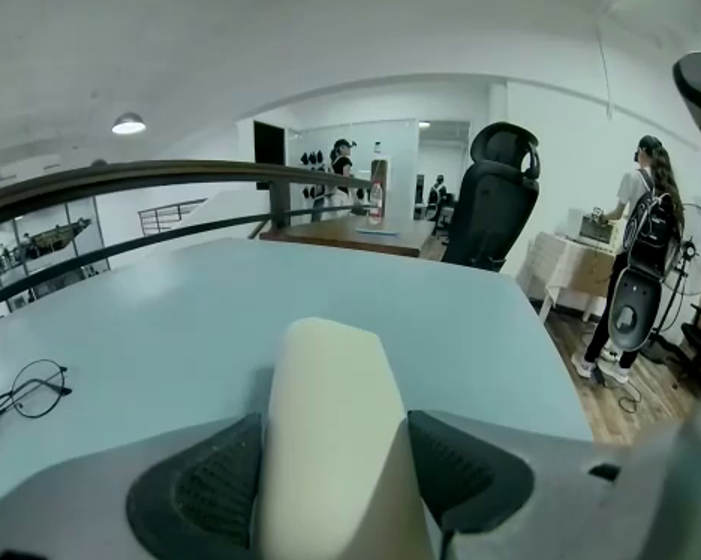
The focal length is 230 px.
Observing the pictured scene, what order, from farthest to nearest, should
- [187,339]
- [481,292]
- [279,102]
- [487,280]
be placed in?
[279,102] → [487,280] → [481,292] → [187,339]

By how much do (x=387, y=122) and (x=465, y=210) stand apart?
3.963m

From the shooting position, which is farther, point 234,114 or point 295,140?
point 295,140

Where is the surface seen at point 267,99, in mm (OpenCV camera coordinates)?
(-1010, -2366, 2433)

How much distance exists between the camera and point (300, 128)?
4114 millimetres

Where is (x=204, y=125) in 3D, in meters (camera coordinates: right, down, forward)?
(-2.308, -2.626, 2.942)

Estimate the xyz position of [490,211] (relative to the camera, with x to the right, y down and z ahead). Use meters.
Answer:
(0.475, -0.238, 0.707)

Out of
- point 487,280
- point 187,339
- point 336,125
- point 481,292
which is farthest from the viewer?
point 336,125

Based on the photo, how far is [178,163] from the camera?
1.859 feet

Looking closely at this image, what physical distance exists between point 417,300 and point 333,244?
482 millimetres

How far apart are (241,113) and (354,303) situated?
3709 mm

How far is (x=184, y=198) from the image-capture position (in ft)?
13.046

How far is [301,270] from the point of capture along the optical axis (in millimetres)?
389

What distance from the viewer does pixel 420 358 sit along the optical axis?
179mm

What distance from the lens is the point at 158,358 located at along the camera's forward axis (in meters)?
0.153

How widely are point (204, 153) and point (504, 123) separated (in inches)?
181.66

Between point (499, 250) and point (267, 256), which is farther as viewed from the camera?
point (499, 250)

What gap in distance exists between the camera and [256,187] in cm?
368.1

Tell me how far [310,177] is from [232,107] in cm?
281.3

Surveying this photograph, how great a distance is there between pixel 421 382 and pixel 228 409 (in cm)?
13.6

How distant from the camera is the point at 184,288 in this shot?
12.00 inches

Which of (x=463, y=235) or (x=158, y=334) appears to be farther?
(x=463, y=235)

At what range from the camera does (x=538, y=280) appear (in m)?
1.869
